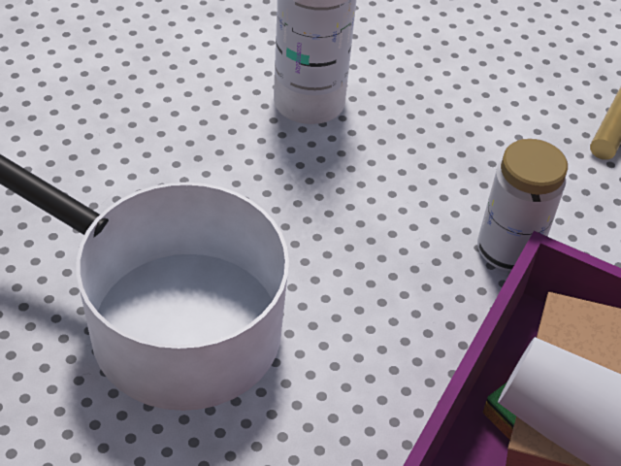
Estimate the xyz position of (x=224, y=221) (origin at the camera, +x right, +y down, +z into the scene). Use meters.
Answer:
(-0.075, -0.010, 0.952)

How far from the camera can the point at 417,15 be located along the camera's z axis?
4.071 ft

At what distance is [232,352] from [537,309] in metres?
0.296

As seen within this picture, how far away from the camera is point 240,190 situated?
1.052 metres

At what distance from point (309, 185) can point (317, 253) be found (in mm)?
85

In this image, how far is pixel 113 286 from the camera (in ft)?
3.165

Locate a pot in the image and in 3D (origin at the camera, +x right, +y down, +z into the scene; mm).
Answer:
(175, 287), at (-121, 49, 968)

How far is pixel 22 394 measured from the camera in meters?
0.894

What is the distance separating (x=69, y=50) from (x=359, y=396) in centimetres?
51.8

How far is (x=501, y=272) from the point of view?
1.005 meters

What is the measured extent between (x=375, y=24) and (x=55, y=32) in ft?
1.161

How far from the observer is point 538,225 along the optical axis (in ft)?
3.120

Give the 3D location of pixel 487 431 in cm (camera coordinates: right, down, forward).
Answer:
(14.6, 16.3, 89.3)

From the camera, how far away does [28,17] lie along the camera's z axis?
1.200 meters

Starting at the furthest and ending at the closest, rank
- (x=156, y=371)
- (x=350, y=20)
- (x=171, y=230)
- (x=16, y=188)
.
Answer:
(x=350, y=20) → (x=171, y=230) → (x=16, y=188) → (x=156, y=371)

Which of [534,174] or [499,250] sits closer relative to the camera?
[534,174]

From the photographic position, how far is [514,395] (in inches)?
30.93

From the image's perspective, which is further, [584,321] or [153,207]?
[153,207]
